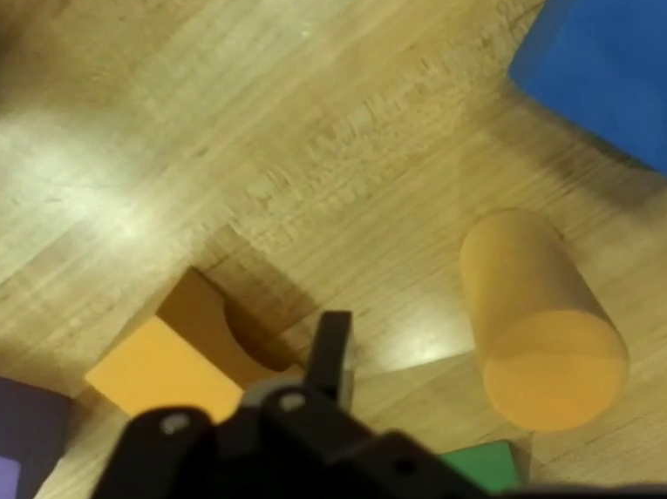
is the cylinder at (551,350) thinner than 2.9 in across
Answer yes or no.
yes
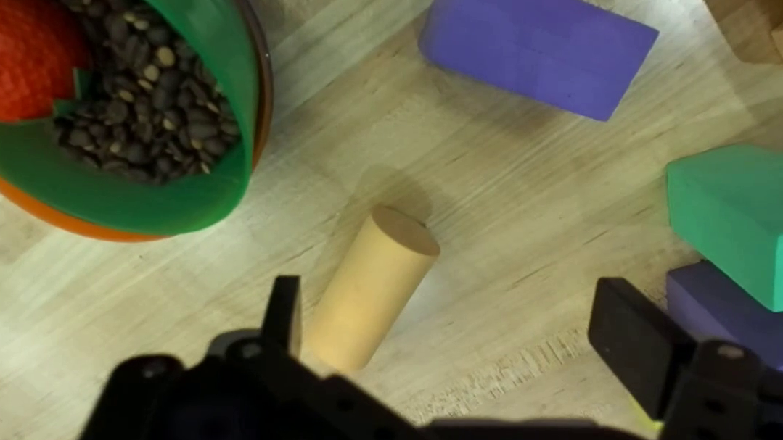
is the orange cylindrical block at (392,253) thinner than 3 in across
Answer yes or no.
yes
